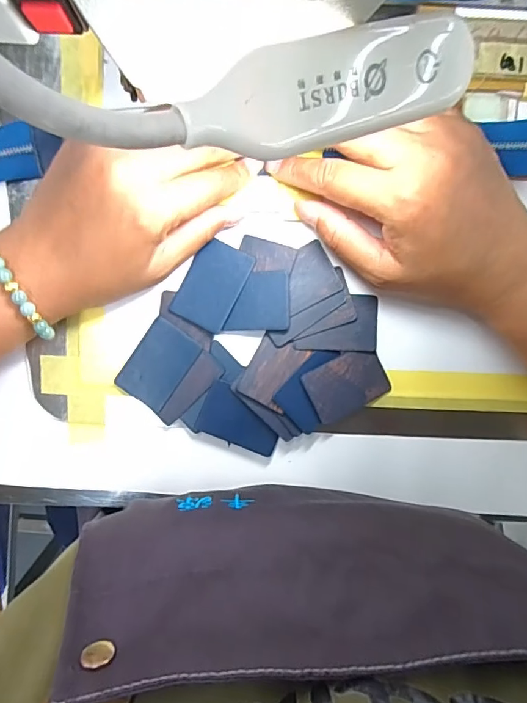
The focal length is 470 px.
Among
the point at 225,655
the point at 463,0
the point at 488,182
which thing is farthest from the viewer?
the point at 463,0

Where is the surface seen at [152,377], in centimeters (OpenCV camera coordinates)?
(-6.9, 1.6, 28.9)

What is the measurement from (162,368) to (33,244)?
0.100 metres

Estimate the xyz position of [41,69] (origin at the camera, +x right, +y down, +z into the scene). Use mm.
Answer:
(-131, -165, 273)

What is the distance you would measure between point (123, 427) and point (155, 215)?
139 millimetres

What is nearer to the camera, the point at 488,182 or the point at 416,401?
the point at 488,182

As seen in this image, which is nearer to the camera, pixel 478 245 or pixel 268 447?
pixel 478 245

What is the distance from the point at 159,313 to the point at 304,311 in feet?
0.292

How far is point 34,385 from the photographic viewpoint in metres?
0.286

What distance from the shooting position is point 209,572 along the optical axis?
19.2 centimetres

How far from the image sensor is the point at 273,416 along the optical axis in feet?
0.956

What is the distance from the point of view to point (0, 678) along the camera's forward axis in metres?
0.164

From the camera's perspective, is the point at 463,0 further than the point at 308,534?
Yes

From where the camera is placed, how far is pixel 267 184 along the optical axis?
0.924 feet

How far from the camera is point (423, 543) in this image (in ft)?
0.692

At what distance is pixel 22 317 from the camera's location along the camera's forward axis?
9.53 inches

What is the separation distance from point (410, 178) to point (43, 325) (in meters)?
0.203

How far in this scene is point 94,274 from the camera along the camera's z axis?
23.8 cm

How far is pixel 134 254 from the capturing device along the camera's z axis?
23.5 cm

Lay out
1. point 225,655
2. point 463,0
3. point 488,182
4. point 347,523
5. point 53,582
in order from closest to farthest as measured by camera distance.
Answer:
point 225,655
point 53,582
point 347,523
point 488,182
point 463,0

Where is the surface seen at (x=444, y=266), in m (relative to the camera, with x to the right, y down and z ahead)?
(0.094, -0.044, 0.255)

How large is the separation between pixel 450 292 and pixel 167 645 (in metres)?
0.219

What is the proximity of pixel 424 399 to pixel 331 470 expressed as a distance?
75 mm
